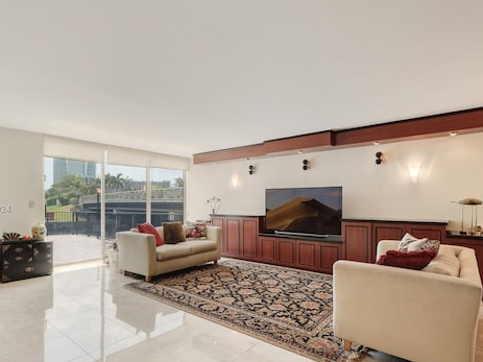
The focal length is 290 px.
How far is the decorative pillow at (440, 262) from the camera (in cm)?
231.2
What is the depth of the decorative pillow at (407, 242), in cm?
309.2
